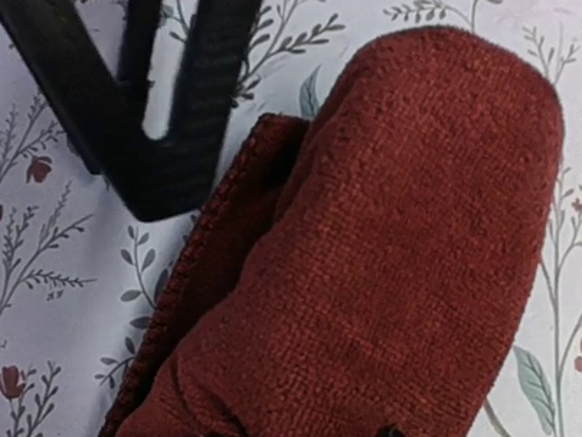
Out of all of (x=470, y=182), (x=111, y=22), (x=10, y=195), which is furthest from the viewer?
(x=111, y=22)

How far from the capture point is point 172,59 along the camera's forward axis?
174 millimetres

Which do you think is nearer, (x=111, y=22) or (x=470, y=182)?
(x=470, y=182)

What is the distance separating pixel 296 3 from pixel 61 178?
0.357 ft

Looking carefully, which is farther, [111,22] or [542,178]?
[111,22]

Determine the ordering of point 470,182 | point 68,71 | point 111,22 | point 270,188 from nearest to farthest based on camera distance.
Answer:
1. point 68,71
2. point 470,182
3. point 270,188
4. point 111,22

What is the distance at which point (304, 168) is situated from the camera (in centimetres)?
10.5

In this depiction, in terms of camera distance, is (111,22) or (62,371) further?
(111,22)

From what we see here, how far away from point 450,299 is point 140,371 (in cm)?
8.3

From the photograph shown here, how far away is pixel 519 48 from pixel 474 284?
0.110m

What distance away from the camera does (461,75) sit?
0.313ft

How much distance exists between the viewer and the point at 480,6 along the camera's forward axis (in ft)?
0.541

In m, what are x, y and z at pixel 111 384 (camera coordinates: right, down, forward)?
(-0.055, 0.051, 0.139)

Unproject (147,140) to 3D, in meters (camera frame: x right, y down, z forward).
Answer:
(-0.025, -0.013, 0.081)

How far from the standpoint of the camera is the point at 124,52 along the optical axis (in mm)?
151

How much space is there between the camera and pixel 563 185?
140mm

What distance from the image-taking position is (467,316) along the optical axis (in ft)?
0.292

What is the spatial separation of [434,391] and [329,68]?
4.54 inches

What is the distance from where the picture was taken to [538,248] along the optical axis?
9.5 centimetres

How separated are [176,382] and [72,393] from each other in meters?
0.069

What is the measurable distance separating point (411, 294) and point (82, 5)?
0.624ft

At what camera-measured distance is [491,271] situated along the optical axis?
91 mm

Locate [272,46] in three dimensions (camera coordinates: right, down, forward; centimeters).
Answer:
(-0.7, -6.2, 16.9)
